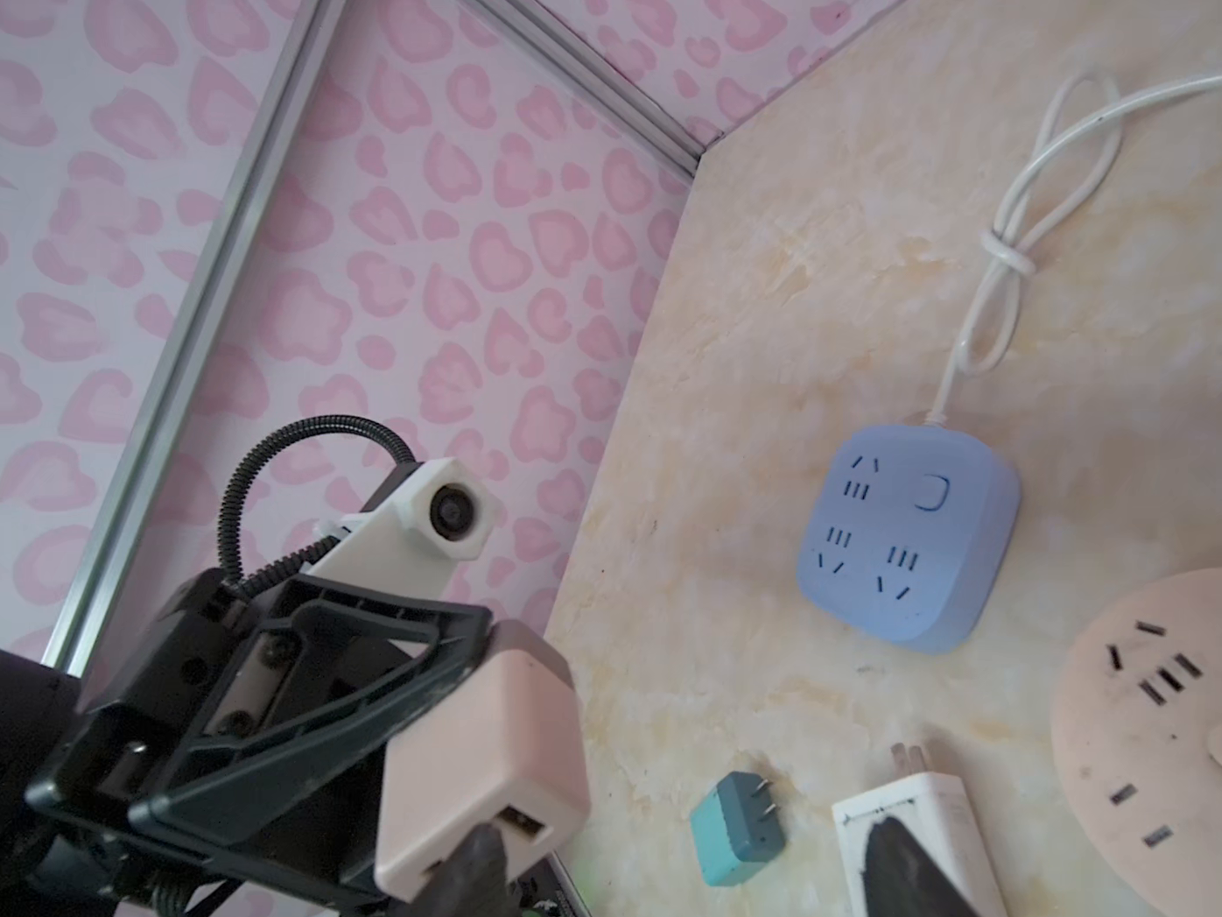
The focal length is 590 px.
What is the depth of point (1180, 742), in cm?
17.9
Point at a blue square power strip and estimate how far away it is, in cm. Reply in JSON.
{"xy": [914, 514], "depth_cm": 27.9}
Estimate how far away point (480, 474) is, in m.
0.707
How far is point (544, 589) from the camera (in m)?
0.763
